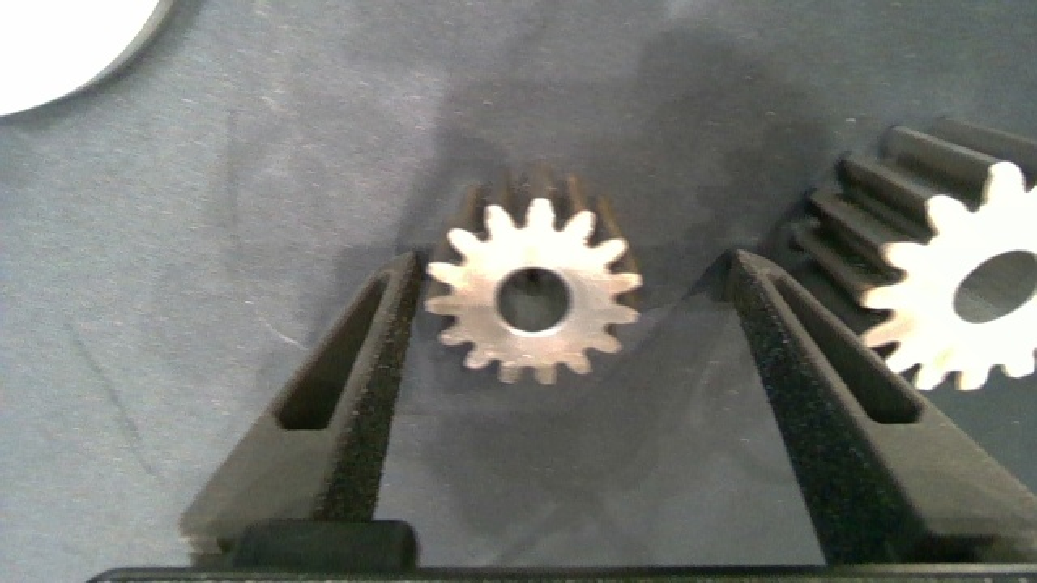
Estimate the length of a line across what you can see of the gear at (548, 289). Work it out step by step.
True size ≈ 3.2 cm
Opposite edges: (452, 286), (622, 293)
Size in the image = √((622 − 452)² + (293 − 286)²) = 170 px
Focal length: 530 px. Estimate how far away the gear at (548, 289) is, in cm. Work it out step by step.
Distance = focal length × true size ÷ size in the image = 530 × 3.2 ÷ 170 = 10.0 cm
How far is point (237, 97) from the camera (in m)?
0.108
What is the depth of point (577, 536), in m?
0.176
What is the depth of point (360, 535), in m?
0.060
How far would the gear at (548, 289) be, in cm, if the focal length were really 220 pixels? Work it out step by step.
Distance = focal length × true size ÷ size in the image = 220 × 3.2 ÷ 170 = 4.1 cm
